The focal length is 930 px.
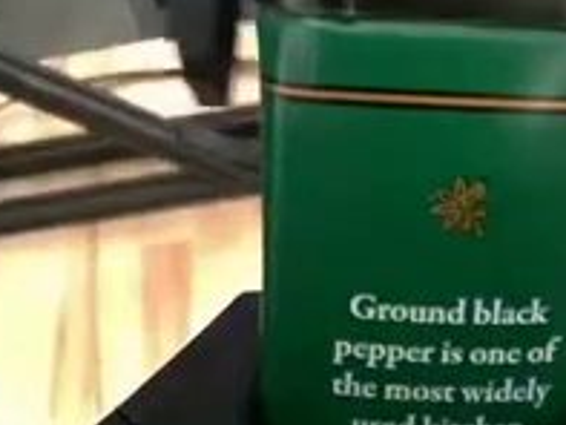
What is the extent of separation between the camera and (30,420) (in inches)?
22.81

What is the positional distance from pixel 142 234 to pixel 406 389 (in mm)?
593

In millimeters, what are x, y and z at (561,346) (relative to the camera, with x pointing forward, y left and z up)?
(76, -23, -11)

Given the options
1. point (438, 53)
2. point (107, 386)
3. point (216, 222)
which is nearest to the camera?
point (438, 53)

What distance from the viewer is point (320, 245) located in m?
0.075

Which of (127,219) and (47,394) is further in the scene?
(127,219)

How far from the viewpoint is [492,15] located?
0.070m

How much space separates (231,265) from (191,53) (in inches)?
21.12

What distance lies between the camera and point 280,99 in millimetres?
72

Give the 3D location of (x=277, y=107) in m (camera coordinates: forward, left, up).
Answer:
(0.072, 0.000, 0.008)

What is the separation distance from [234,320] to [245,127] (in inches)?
22.61

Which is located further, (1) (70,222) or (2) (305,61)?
(1) (70,222)

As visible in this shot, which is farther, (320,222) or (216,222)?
(216,222)

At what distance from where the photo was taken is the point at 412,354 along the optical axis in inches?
3.02

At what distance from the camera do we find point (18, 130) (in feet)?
2.410

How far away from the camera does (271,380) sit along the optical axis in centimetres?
8.0

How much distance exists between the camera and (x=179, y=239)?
2.129 ft

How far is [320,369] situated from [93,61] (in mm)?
734

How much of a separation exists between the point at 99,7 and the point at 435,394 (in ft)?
6.977

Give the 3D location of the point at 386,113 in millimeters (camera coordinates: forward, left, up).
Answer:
(71, -8, 8)

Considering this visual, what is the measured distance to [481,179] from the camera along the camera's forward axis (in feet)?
0.238

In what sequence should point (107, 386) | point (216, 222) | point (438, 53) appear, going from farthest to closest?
point (216, 222)
point (107, 386)
point (438, 53)
